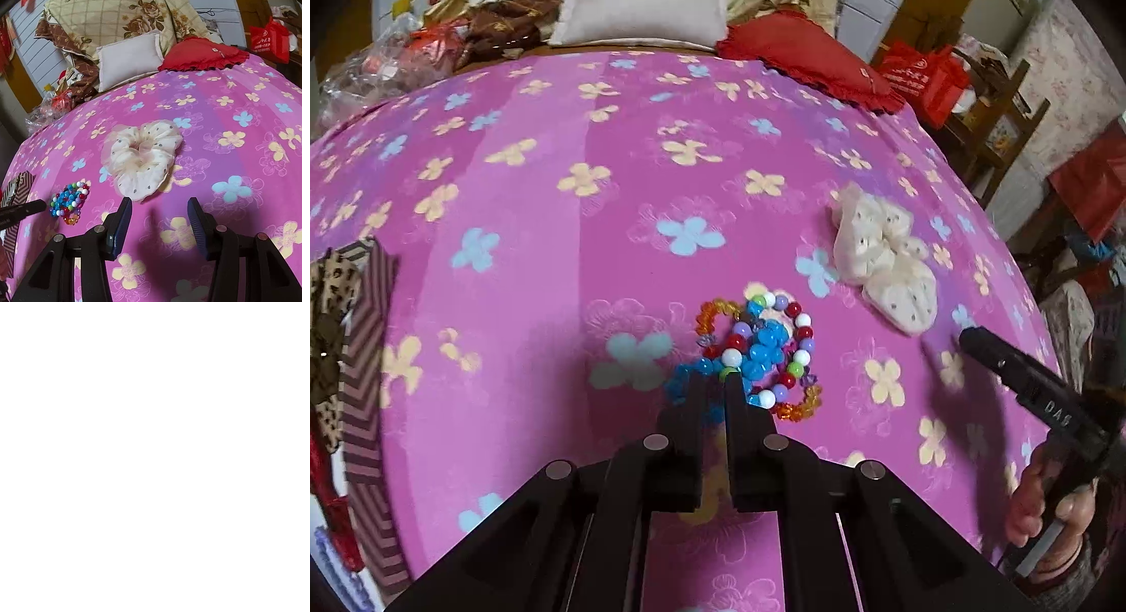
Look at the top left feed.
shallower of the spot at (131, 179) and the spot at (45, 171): The spot at (131, 179).
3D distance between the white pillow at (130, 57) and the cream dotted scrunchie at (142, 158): 75.2 centimeters.
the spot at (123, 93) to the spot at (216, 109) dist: 34.0 centimeters.
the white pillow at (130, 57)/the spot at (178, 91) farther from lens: The white pillow at (130, 57).
